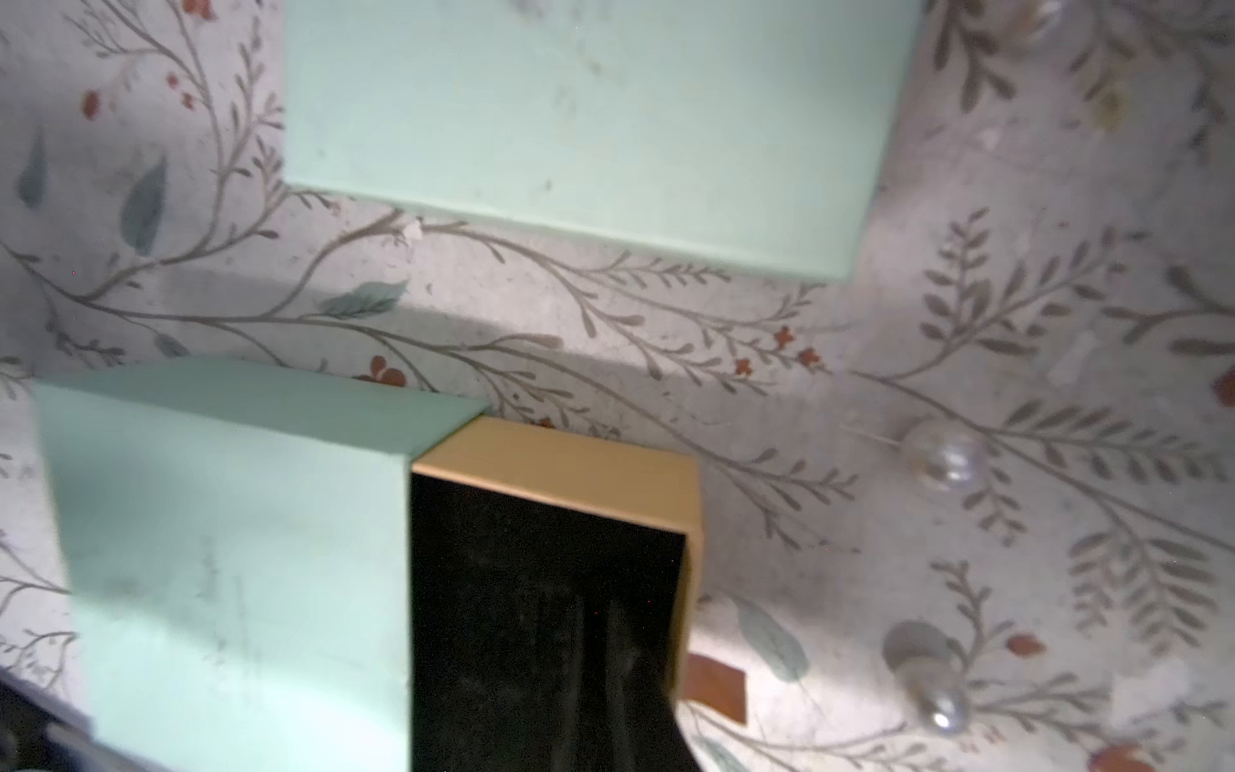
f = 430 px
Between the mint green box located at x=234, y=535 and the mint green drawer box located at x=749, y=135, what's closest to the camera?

Should be the mint green drawer box.

